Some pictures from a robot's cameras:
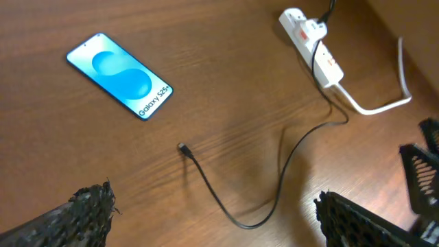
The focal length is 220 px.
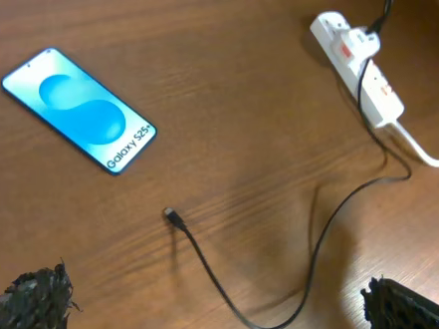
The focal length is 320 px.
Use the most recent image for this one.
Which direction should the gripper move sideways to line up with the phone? left
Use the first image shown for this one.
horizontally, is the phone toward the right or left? left
